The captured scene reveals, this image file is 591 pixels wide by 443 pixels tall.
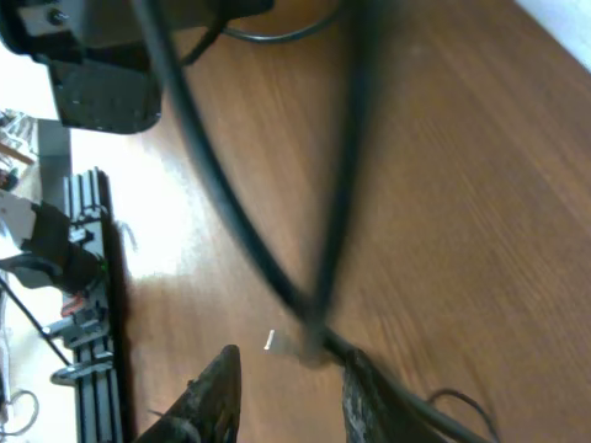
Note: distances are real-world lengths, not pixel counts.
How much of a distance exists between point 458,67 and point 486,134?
0.137 metres

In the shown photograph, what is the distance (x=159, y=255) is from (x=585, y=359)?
1.775 feet

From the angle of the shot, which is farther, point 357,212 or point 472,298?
point 357,212

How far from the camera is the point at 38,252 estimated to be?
1.496 ft

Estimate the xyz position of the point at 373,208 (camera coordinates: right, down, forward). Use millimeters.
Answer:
(107, -18, 546)

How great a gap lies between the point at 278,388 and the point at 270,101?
453mm

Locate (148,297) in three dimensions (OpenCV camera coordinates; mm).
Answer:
(-207, 107, 562)

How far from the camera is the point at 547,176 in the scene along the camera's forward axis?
511 mm

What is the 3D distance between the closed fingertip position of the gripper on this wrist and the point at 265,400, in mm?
411

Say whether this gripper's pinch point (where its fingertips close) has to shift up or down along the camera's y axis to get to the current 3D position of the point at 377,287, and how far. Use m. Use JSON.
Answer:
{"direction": "down", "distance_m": 0.047}

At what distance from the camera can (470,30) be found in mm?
653

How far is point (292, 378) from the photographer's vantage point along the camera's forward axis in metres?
0.470

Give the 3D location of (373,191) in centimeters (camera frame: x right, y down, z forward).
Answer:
(10.9, -4.2, 55.8)

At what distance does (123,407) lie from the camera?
494 mm

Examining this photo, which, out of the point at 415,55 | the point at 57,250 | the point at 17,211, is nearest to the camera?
the point at 17,211

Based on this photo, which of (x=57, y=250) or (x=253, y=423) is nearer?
(x=253, y=423)

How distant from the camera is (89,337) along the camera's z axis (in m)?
0.529

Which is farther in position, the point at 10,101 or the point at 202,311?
the point at 202,311

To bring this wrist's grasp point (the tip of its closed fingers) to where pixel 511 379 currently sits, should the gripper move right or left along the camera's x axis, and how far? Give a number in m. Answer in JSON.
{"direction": "right", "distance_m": 0.229}

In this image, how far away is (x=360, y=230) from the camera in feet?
1.757

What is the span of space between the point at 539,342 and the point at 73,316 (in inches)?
22.60

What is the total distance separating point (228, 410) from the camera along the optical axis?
0.079m

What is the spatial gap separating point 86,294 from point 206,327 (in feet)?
0.585

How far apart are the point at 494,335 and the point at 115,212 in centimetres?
56.9

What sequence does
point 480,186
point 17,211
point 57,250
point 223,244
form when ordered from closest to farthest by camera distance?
point 17,211 < point 57,250 < point 480,186 < point 223,244

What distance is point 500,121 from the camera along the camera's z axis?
563 mm

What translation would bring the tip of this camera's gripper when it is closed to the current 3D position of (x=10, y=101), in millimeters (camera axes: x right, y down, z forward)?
(-175, -108, 148)
